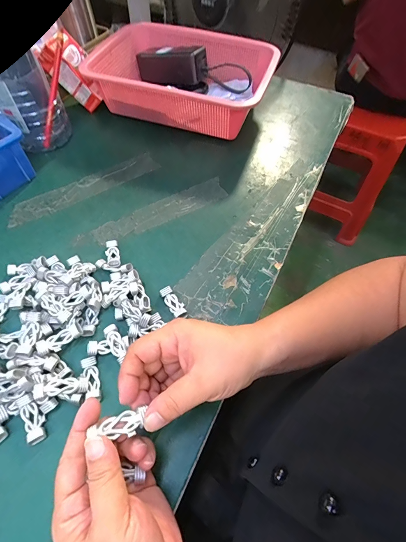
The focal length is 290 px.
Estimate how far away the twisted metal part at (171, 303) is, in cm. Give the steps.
Edges: (164, 287), (183, 317)
Real size ≈ 4.1 cm
Apparent size = √((183 − 164)² + (317 − 287)²) = 36 px
Depth = focal length × real size ÷ apparent size = 290 × 4.1 ÷ 36 = 33.0 cm
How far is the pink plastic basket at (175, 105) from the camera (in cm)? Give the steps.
Edges: (89, 54), (263, 95)
Real size ≈ 32.4 cm
Apparent size = √((263 − 89)² + (95 − 54)²) = 179 px
Depth = focal length × real size ÷ apparent size = 290 × 32.4 ÷ 179 = 52.5 cm
